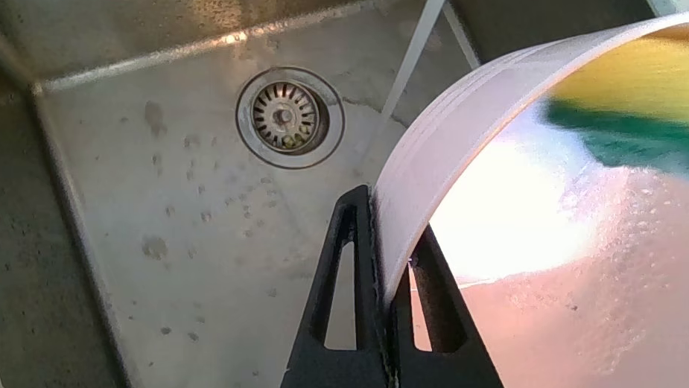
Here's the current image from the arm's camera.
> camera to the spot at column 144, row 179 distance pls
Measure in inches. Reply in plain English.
The depth is 18.7in.
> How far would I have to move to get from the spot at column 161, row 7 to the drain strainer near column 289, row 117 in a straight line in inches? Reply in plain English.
My estimate is 6.3in.
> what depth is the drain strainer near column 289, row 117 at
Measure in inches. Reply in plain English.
Looks like 20.6in.
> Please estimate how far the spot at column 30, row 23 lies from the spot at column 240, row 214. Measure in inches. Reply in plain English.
Somewhere around 9.6in.
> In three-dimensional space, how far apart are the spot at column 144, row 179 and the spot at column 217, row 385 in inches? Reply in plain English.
About 8.4in, straight-line.
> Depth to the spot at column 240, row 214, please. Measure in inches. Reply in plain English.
19.1in.
